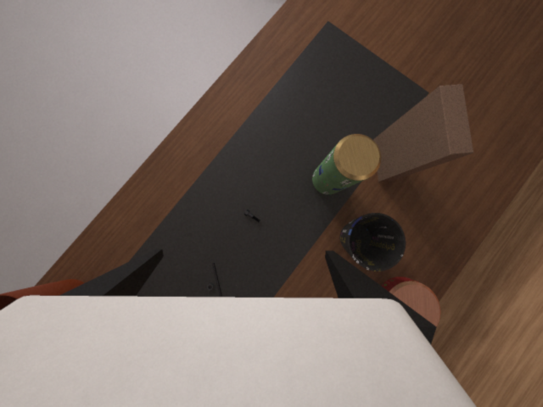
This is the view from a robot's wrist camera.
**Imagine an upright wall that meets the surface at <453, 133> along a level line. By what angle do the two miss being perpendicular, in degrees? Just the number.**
0

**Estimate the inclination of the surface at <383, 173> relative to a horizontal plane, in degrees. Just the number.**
90

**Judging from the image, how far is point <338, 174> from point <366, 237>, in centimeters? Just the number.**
16.6

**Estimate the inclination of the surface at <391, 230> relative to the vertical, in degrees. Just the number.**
9

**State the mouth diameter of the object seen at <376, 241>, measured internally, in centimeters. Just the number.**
7.3

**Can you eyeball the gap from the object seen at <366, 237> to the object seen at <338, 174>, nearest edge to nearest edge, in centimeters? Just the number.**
4.3

